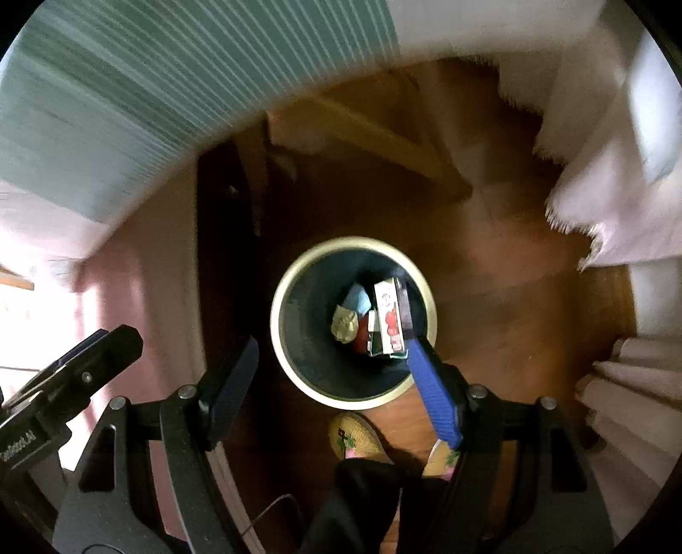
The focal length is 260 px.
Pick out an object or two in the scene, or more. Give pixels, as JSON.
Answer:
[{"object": "teal-striped tablecloth", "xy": [148, 85]}, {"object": "fringed pale cloth", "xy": [597, 191]}, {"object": "strawberry milk carton", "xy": [390, 319]}, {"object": "crumpled yellow paper", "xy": [344, 326]}]

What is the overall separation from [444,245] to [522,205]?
0.181 metres

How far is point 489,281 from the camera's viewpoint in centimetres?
39.3

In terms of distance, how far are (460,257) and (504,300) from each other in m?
0.112

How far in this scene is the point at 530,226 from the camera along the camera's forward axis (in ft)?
1.226

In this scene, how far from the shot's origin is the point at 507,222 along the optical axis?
39.1 cm

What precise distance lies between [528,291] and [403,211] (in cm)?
27.5

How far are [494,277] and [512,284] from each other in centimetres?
3.9

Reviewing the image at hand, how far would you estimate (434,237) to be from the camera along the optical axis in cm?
43.5

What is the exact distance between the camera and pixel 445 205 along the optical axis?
433 millimetres

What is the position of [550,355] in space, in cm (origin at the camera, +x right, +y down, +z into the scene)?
(39.3, 16.0, 33.2)

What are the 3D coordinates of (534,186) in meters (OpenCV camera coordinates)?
(0.384, -0.154, 0.374)

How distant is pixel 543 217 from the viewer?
36.5 cm

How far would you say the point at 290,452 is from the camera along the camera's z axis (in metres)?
0.401

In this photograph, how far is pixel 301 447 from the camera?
0.400m
